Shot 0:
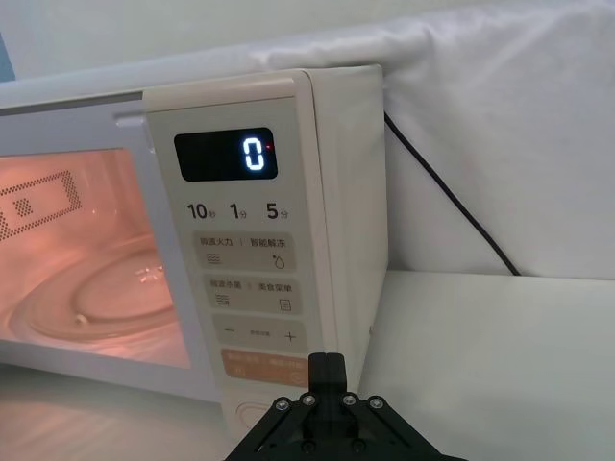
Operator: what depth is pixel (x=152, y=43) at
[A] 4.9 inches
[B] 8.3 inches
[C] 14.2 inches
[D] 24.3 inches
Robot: [D]
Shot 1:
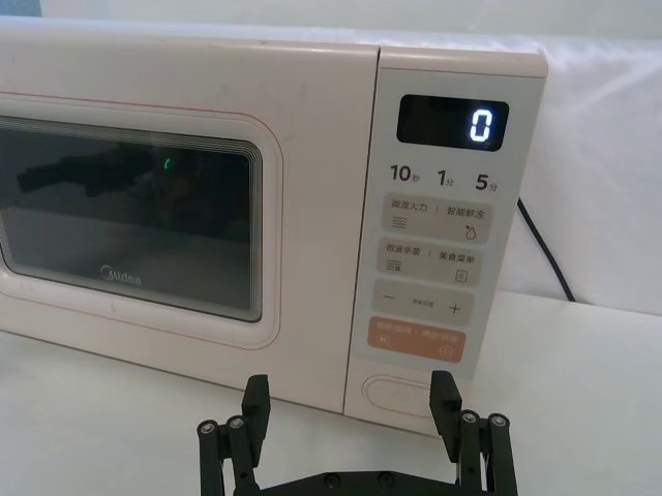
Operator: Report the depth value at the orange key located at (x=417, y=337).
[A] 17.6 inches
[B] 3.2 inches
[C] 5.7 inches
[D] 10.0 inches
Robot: [D]
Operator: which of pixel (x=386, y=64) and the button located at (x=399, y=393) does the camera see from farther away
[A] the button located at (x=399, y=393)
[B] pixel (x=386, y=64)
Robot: [A]
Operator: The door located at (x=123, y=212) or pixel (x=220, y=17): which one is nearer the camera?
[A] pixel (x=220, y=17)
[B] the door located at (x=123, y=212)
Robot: [B]
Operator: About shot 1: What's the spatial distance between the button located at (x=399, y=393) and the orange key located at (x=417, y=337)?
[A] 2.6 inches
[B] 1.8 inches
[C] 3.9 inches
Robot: [B]
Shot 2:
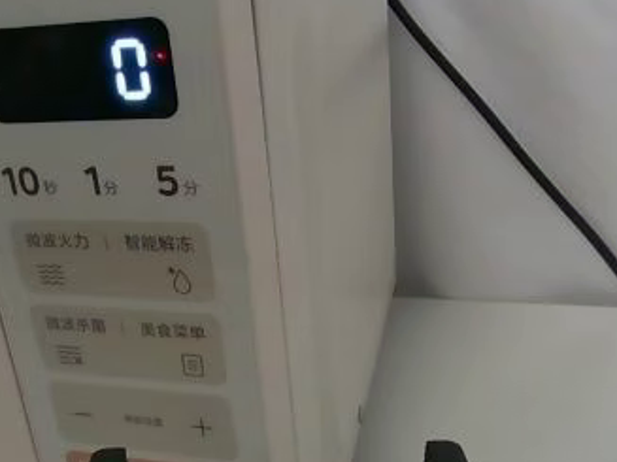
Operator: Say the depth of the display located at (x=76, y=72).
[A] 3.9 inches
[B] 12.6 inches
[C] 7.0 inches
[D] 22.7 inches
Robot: [C]
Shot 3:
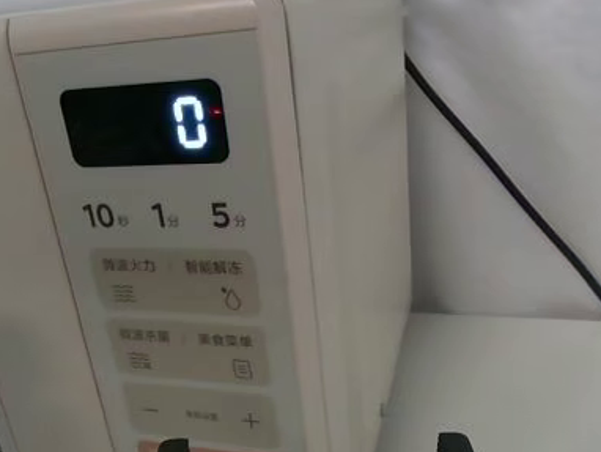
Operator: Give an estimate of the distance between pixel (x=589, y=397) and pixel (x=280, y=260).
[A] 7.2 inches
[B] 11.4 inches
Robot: [B]
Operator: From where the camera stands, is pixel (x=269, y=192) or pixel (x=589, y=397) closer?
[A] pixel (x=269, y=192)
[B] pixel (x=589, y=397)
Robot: [A]
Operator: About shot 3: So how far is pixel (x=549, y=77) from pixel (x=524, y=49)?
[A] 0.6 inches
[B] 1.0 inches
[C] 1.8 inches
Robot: [B]
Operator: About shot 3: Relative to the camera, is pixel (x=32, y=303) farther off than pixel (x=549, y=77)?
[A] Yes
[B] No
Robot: [B]
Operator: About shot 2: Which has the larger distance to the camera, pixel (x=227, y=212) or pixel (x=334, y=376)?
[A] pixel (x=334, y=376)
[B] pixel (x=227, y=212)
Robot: [A]
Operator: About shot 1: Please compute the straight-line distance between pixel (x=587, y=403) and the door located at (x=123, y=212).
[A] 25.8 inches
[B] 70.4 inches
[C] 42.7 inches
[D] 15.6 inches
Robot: [D]
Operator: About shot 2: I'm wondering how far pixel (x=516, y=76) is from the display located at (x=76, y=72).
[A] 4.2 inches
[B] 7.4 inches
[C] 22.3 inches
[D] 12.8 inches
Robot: [D]
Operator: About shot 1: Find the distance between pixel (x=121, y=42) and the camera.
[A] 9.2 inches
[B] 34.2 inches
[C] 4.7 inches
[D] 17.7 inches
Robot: [A]
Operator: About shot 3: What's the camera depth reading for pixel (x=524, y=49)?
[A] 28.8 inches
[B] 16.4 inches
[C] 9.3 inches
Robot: [B]
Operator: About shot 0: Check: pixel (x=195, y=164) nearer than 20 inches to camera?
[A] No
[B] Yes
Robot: [B]
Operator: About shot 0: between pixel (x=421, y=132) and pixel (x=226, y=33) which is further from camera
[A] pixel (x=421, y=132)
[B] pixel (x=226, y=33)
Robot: [B]
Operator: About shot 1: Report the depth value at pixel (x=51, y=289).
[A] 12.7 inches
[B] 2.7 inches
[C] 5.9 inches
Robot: [A]
